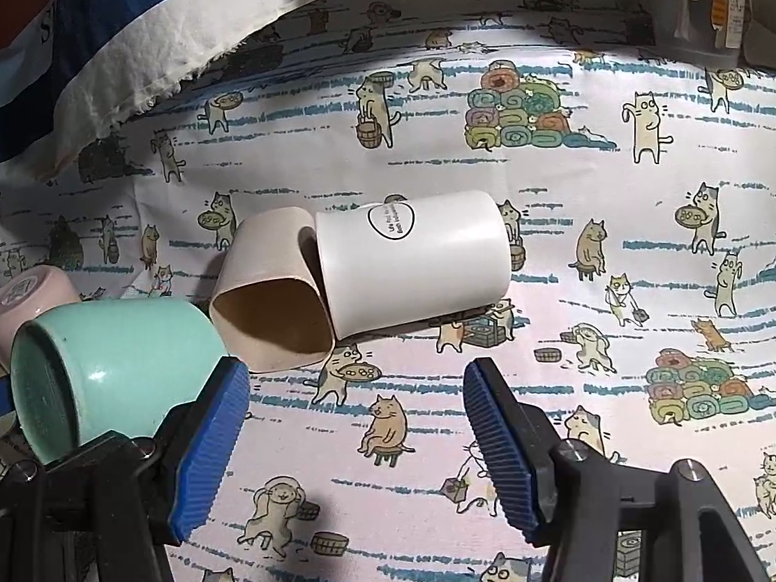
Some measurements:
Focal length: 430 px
Quick one: in the image, is the cat-print cloth at (677, 206) down or up from the green cup at (103, 366)?
=> Up
Is the white cup at (398, 262) narrow enough to fit in a gripper that opens to 5 inches? Yes or no?
=> Yes
In relation to the white cup at (398, 262), is the green cup at (103, 366) right or left in the image?
=> Left
Relative to the green cup at (103, 366), which way is the beige cup at (270, 316) in the photo: right or left?
=> Right
Relative to where the cat-print cloth at (677, 206) is, is the green cup at (103, 366) farther from the lens or closer to it?
=> Closer
The green cup at (103, 366) is where the cat-print cloth at (677, 206) has to end up. Which way does it move, left or right?
=> Left
If the cat-print cloth at (677, 206) is your reference, is the beige cup at (270, 316) up or down in this image?
=> Down
